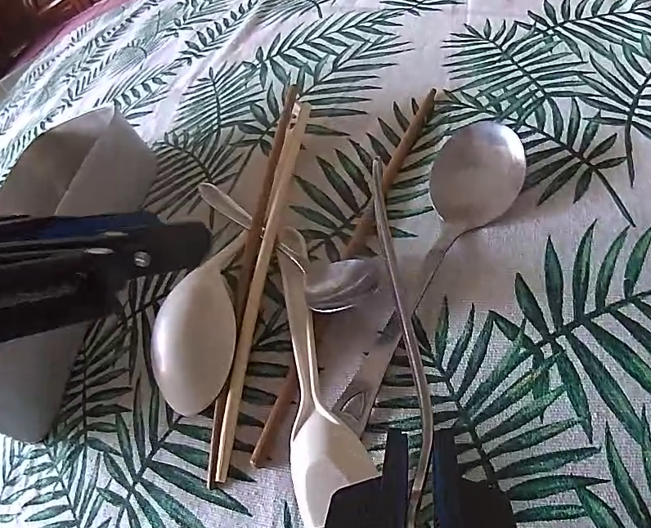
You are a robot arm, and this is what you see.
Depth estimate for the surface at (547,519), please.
132 mm
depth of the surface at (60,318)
129 mm
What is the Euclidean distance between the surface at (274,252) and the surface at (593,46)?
214 mm
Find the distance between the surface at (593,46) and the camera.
245 mm
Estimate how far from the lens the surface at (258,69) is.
356 mm
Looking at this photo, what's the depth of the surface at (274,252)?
233 mm
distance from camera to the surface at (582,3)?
276 mm
